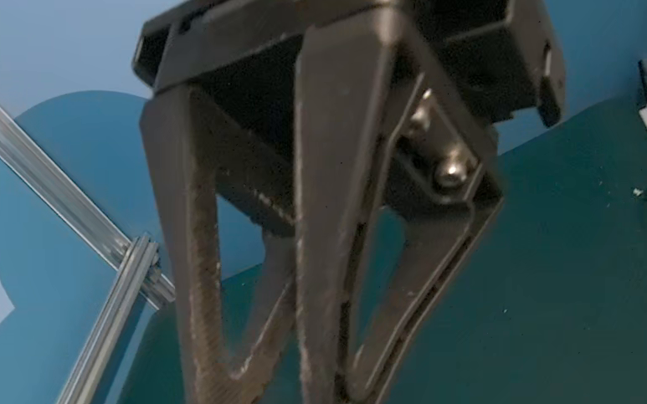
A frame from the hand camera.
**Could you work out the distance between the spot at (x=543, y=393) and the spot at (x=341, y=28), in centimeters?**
It comes to 38.7 centimetres.

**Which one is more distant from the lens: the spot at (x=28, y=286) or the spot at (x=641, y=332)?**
Looks like the spot at (x=28, y=286).

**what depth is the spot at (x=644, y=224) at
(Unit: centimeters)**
Roughly 48.8 centimetres.

